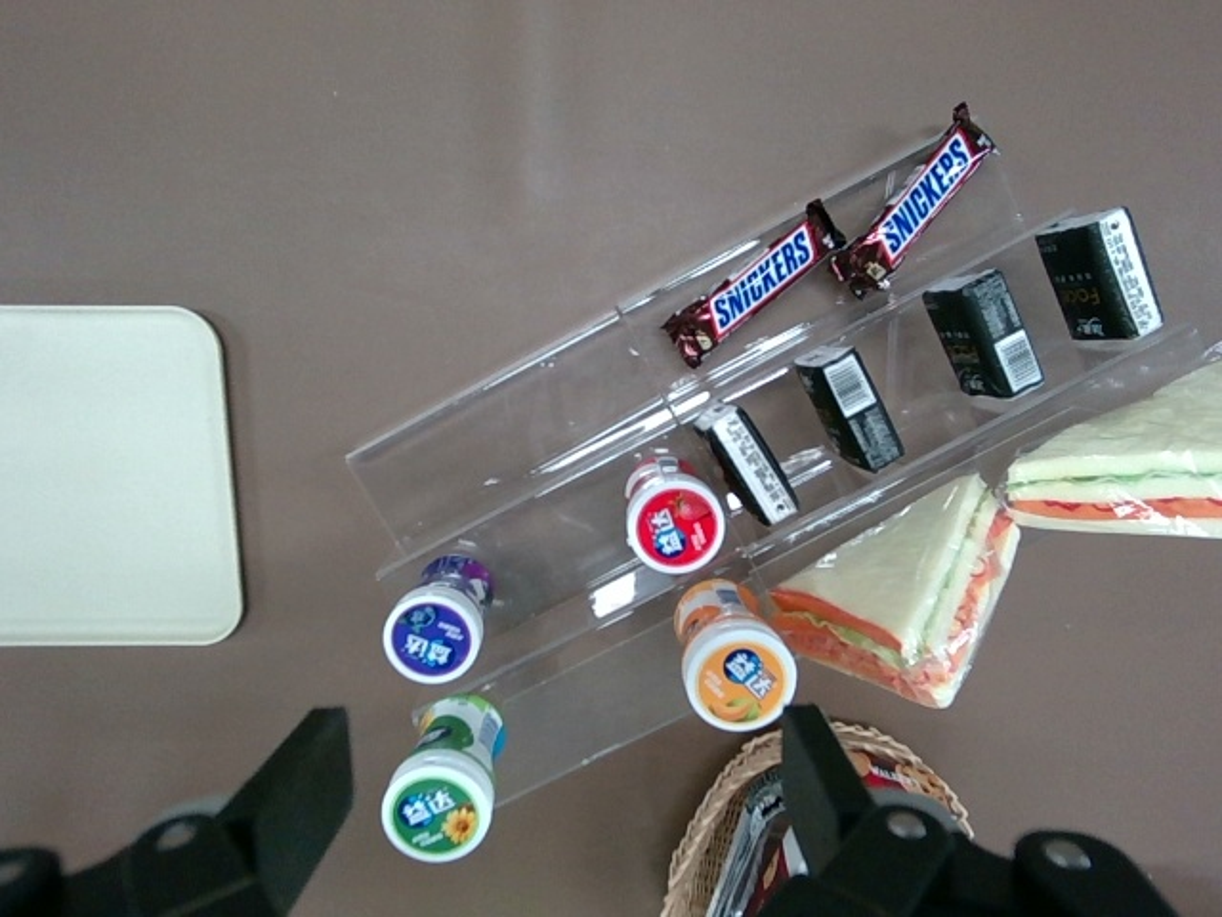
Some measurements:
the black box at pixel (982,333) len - 0.08 meters
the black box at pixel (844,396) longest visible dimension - 0.08 meters
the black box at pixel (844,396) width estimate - 0.04 meters
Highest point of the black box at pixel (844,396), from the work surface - 0.14 meters
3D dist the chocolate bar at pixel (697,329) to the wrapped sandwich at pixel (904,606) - 0.24 meters
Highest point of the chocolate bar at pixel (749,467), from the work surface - 0.14 meters
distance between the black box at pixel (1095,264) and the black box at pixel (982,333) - 0.08 meters
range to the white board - 0.57 meters
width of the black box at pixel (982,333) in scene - 0.05 meters
